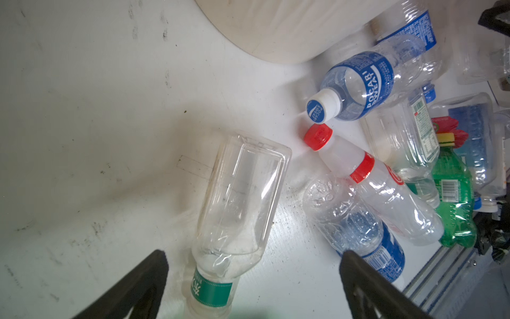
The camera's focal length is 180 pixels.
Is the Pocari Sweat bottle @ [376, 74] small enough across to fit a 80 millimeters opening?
Yes
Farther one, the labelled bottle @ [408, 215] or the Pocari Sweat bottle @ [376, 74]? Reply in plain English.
Of the labelled bottle @ [408, 215] and the Pocari Sweat bottle @ [376, 74], the one farther from the camera is the labelled bottle.
